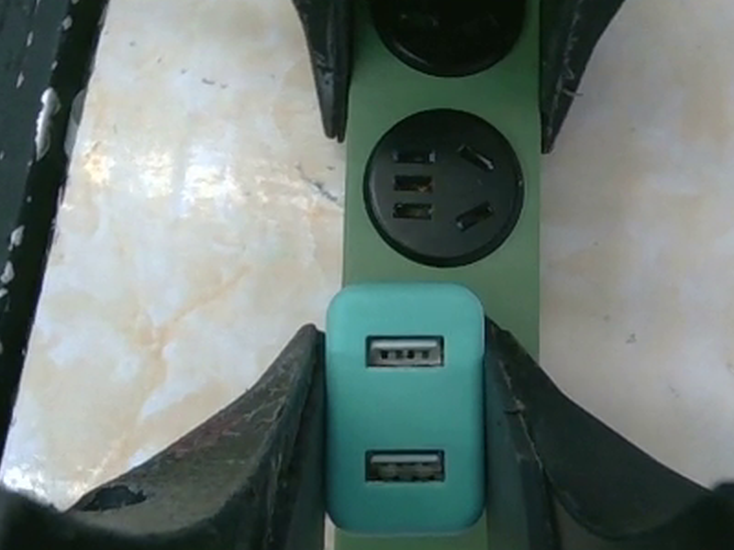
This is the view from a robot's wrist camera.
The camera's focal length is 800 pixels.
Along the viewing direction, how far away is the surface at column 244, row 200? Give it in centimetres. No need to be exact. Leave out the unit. 21
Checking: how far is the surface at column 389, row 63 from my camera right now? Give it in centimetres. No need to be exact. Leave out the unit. 19
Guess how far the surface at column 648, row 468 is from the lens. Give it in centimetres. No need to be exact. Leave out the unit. 8
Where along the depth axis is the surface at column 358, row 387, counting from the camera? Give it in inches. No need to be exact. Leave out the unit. 5
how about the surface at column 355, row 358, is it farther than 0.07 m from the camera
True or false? True.
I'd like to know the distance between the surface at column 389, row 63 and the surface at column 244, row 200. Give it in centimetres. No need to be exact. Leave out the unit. 6
